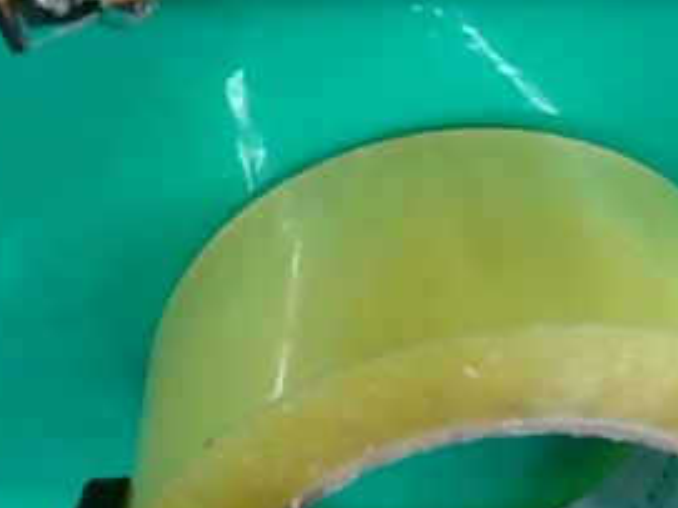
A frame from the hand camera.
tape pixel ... (494, 284)
